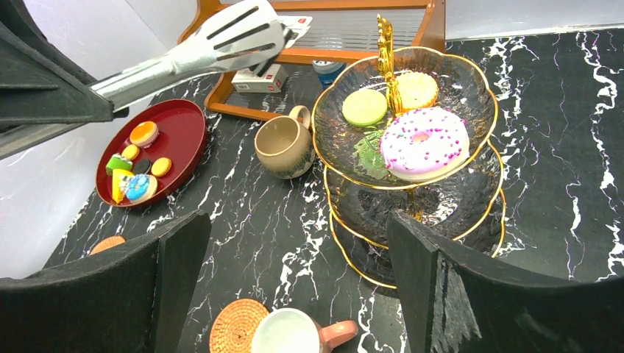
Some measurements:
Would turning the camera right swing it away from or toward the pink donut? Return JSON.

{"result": "toward"}

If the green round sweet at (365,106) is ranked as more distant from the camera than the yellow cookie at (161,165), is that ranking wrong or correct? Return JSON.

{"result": "wrong"}

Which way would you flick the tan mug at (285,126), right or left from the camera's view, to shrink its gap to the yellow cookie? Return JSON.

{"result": "left"}

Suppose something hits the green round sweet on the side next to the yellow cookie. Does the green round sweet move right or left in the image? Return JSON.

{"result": "right"}

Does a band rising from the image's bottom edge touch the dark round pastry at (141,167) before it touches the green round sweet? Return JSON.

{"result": "yes"}

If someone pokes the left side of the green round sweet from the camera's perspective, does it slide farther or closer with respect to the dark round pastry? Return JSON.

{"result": "farther"}

